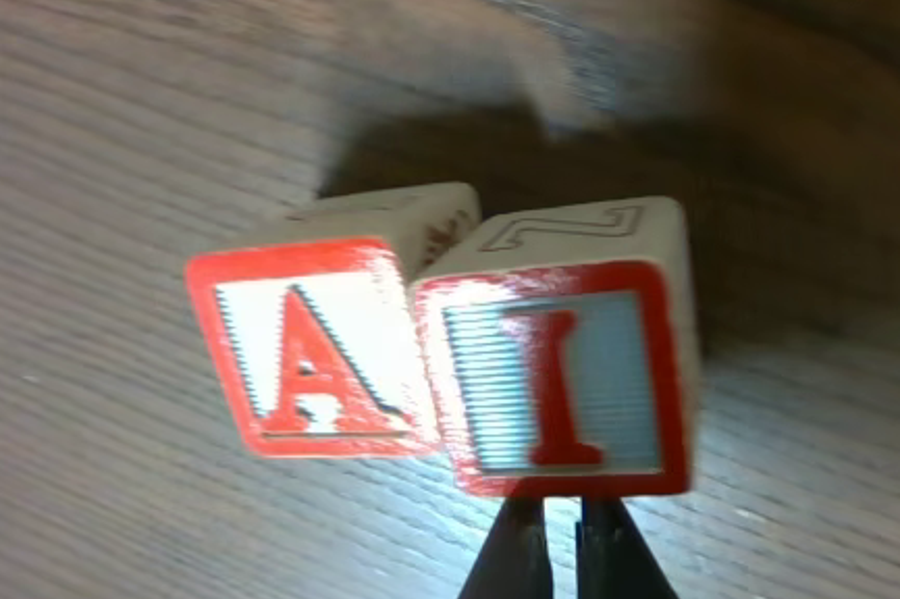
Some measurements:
How much should the claw move across and up or down to aim at the block seen at (296, 292), in centimeters? A rough figure will do.
3 centimetres to the left, 4 centimetres up.

